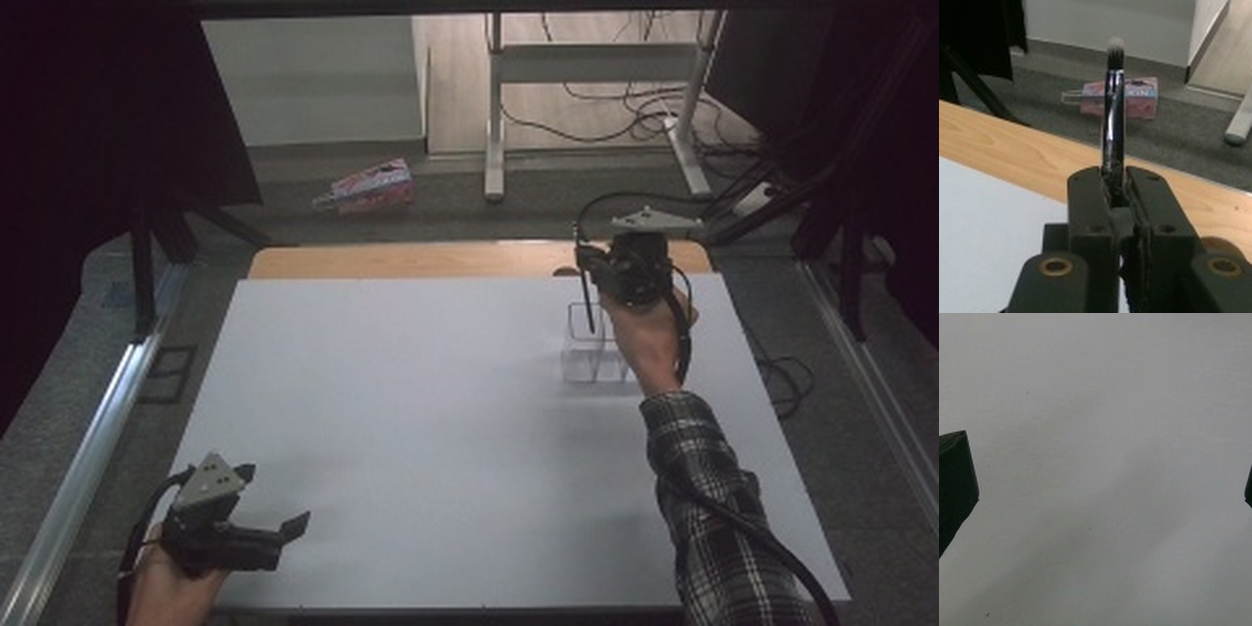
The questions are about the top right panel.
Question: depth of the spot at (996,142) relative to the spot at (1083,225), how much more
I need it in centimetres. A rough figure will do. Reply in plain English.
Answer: The camera's distance to the spot at (996,142) is greater than its distance to the spot at (1083,225) by 37 cm.

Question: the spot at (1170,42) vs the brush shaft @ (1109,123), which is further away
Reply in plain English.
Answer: Out of the spot at (1170,42) and the brush shaft @ (1109,123), the one further from the camera is the spot at (1170,42).

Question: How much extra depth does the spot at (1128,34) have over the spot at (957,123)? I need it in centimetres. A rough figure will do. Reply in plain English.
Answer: The spot at (1128,34) sits deeper in the scene than the spot at (957,123), by 126 cm.

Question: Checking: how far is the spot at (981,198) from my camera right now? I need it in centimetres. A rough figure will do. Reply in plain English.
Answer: From where the picture was taken, the spot at (981,198) is about 36 cm away.

